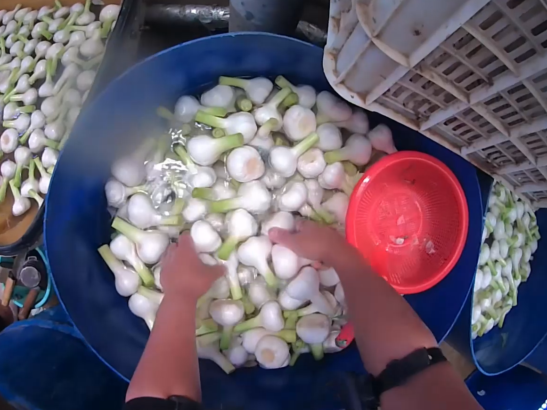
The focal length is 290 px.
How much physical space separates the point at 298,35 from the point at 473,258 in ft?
2.08

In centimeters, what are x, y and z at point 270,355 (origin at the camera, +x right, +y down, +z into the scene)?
(0.4, 24.1, 42.3)

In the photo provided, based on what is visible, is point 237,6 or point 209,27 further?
point 209,27

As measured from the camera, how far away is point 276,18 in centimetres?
43.4

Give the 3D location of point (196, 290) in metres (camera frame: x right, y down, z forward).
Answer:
(-0.095, 0.108, 0.344)

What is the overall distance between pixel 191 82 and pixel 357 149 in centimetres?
31.1

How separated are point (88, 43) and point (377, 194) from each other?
728 millimetres

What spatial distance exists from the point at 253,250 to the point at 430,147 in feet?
1.15

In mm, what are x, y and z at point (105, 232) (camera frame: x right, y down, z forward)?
(-286, 46, 434)

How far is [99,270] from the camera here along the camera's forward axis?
1.387 feet

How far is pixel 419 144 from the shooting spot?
46.3 centimetres

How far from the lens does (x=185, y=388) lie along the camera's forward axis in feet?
0.79

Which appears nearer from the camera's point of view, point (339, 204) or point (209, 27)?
point (339, 204)

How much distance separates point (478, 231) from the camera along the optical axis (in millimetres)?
390

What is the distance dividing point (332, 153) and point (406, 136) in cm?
14.9

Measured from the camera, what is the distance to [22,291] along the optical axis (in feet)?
1.84

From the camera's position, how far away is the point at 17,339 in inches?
12.02

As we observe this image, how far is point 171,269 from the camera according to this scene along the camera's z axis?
38.1 centimetres

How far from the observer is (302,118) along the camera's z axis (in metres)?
0.47

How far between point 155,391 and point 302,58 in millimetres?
523
